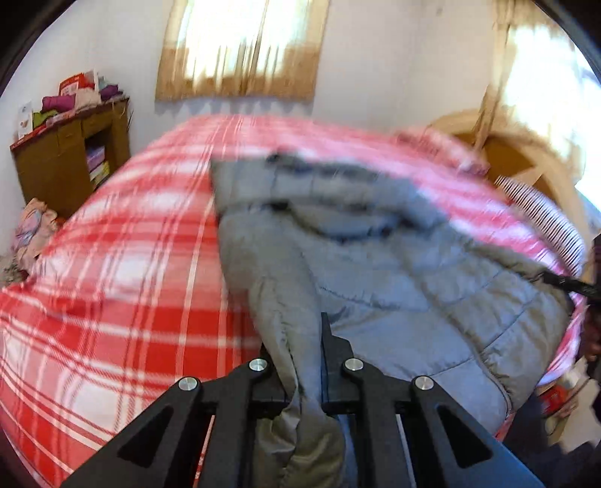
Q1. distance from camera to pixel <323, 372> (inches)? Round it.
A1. 3 inches.

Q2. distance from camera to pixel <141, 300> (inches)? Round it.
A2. 8 inches.

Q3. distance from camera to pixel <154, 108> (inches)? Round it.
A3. 61 inches.

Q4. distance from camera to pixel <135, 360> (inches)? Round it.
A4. 6 inches.

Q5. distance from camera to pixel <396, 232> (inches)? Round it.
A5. 13 inches.

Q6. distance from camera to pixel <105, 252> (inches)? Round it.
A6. 9 inches.

